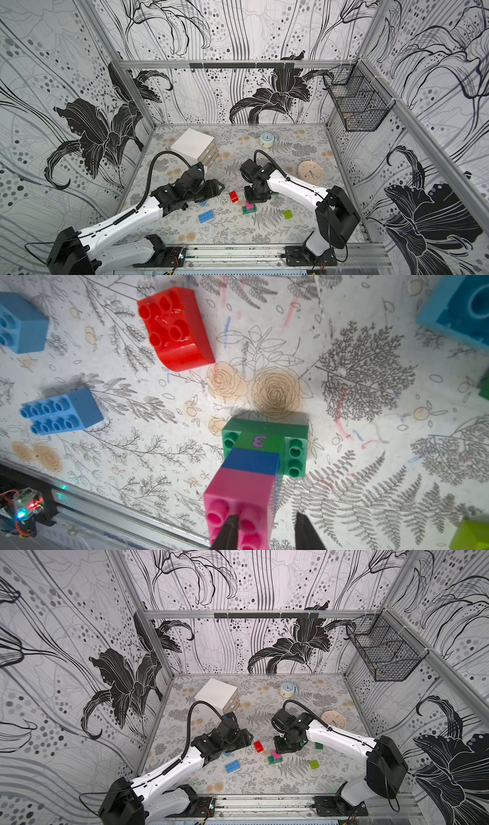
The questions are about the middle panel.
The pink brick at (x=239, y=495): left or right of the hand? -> left
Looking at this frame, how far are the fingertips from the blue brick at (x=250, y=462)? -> 33 mm
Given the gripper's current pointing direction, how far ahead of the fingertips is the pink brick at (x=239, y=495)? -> 6 mm
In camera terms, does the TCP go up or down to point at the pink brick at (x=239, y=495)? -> up
